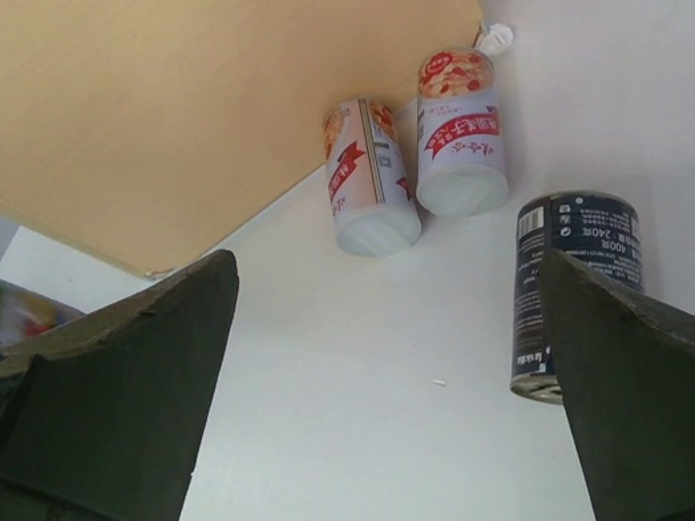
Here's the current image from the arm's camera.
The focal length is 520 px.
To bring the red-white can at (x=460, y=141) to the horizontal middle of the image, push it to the left.
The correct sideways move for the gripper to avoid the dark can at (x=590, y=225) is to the left.
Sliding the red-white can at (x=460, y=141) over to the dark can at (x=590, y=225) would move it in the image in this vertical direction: down.
